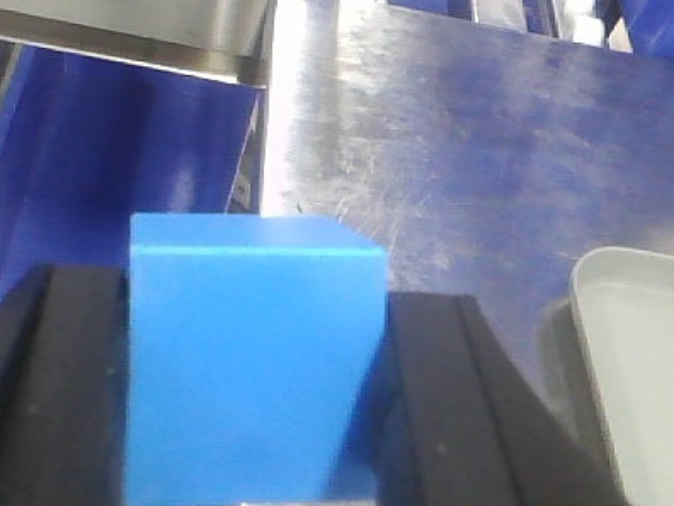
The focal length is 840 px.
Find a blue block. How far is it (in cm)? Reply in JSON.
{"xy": [257, 312], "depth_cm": 10.6}
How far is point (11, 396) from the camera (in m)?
0.09
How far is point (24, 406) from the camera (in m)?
0.09
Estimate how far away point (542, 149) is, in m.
0.47
